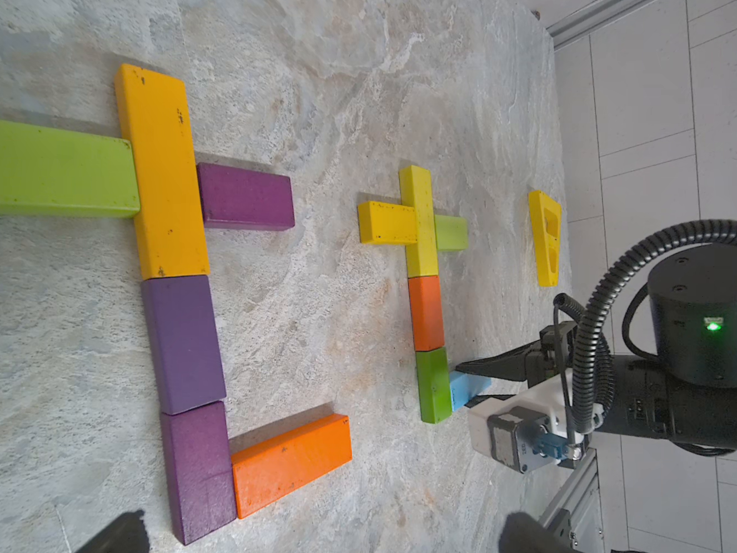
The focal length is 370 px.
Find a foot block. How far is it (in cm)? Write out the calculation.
Position in the image: (280, 464)
Edges: (276, 436), (303, 485)
Size in the image = √((303 − 276)² + (485 − 436)²) = 56 px
Physical size ≈ 3.3 cm
Depth = focal length × physical size ÷ size in the image = 370 × 3.3 ÷ 56 = 21.8 cm
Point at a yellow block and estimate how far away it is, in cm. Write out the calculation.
Position in the image: (154, 108)
Edges: (136, 173), (195, 165)
Size in the image = √((195 − 136)² + (173 − 165)²) = 60 px
Physical size ≈ 2.7 cm
Depth = focal length × physical size ÷ size in the image = 370 × 2.7 ÷ 60 = 16.7 cm
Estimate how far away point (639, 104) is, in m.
0.632
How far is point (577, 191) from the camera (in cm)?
70.5
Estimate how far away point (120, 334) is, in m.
0.171
